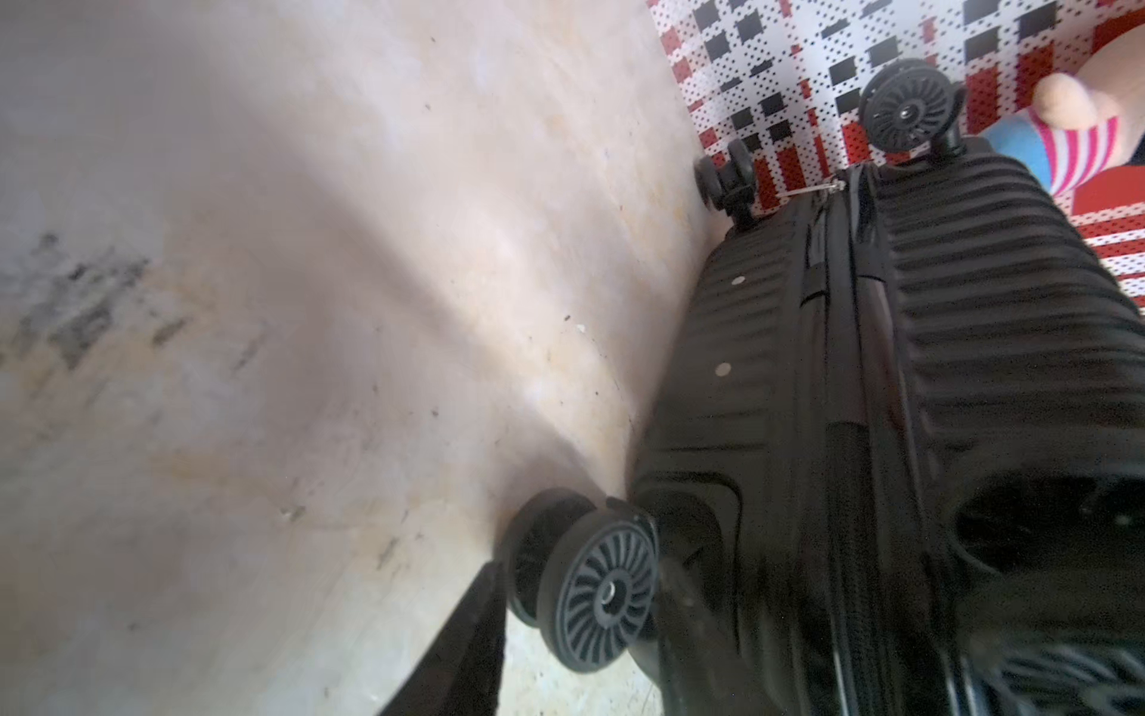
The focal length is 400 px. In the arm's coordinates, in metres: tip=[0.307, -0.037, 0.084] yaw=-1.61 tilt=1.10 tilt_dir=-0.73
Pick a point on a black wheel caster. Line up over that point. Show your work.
Black wheel caster: at (908, 105)
Going straight down, the gripper lands at: (417, 551)
Offset right in the image ≈ 0.247 m
Offset up in the image ≈ 0.265 m
Image right, in the arm's axes = (cos(yaw), sin(yaw)) = (cos(-1.61), sin(-1.61)) = (-0.039, -0.999)
Image up, in the arm's axes = (-sin(yaw), cos(yaw)) = (0.999, -0.039)
Move = offset right × image right + offset up × image up = 0.247 × (-0.039, -0.999) + 0.265 × (0.999, -0.039) = (0.255, -0.257) m
Goal = tip + move = (0.307, -0.037) + (0.255, -0.257) = (0.562, -0.294) m
Distance to move = √(0.255² + (-0.257)²) = 0.362 m
Lined up already (within 0.02 m)? 0.362 ≥ 0.02, so no
